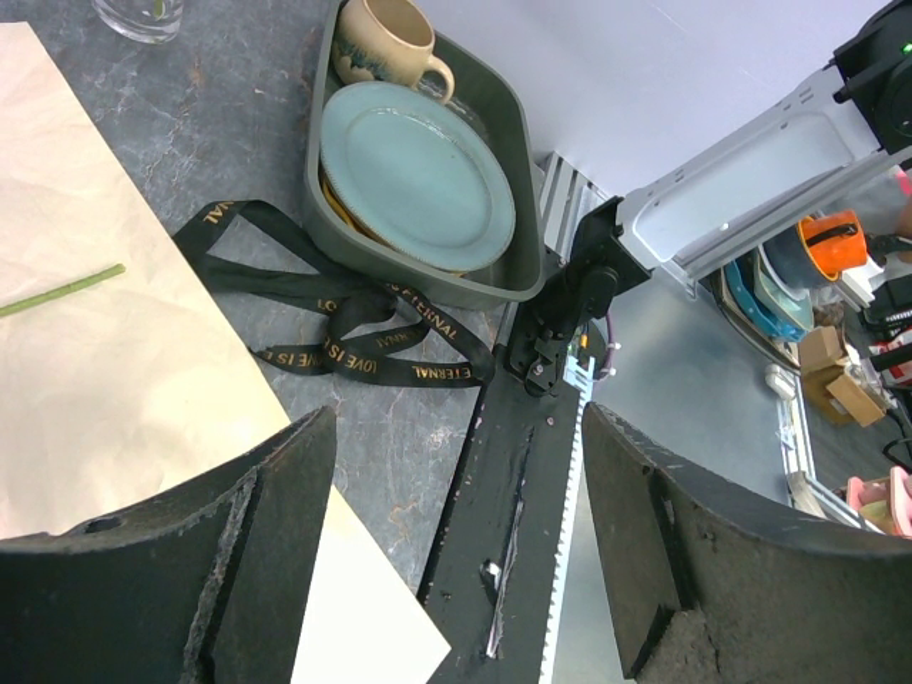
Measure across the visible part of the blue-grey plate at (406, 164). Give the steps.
Actual span ≈ 21.7 cm
Opposite edges: (335, 95), (497, 257)
Apparent span = √((497 - 335)² + (257 - 95)²) = 229 px
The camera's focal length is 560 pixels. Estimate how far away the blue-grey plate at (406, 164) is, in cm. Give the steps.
Distance = focal length × actual span / apparent span = 560 × 21.7 / 229 = 53.1 cm
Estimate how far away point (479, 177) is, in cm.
61.4
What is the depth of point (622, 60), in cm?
70.5
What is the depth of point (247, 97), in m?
0.53
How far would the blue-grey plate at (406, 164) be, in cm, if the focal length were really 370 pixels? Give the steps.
Distance = focal length × actual span / apparent span = 370 × 21.7 / 229 = 35.1 cm
